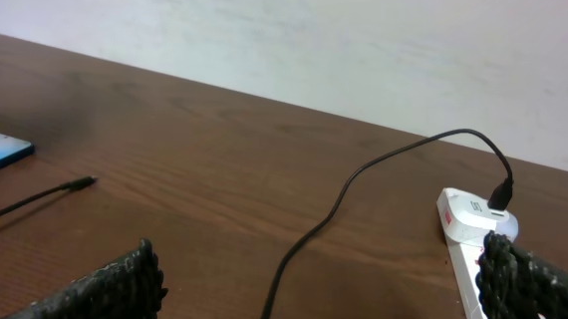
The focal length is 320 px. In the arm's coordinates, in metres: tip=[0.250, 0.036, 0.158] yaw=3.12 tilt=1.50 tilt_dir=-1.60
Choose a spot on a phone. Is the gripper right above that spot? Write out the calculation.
Phone: pixel (16, 149)
Where the gripper would land: below the image
Offset right in the image ≈ -0.321 m
Offset up in the image ≈ 0.252 m
Image right, in the arm's axes = (cos(yaw), sin(yaw)) = (cos(3.12), sin(3.12)) = (-1.000, 0.022)
Image up, in the arm's axes = (-sin(yaw), cos(yaw)) = (-0.022, -1.000)
Move = offset right · image right + offset up · image up = -0.321 · (-1.000, 0.022) + 0.252 · (-0.022, -1.000) = (0.315, -0.259) m
Target = tip + move = (0.250, 0.036) + (0.315, -0.259) = (0.565, -0.223) m
Length of the move = √(0.315² + (-0.259)²) = 0.408 m
Lined up (within 0.02 m)? 0.408 ≥ 0.02, so no
